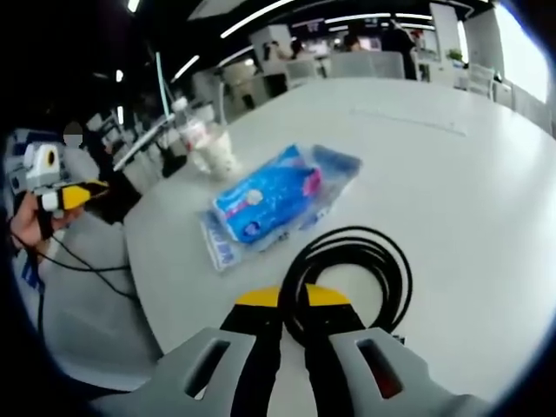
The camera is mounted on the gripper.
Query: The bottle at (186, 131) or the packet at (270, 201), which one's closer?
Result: It's the packet.
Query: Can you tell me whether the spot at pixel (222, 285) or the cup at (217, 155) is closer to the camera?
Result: The spot at pixel (222, 285) is nearer.
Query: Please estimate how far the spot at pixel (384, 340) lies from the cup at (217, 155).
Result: Somewhere around 31.0 cm.
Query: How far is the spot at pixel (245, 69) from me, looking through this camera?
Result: 331.8 cm.
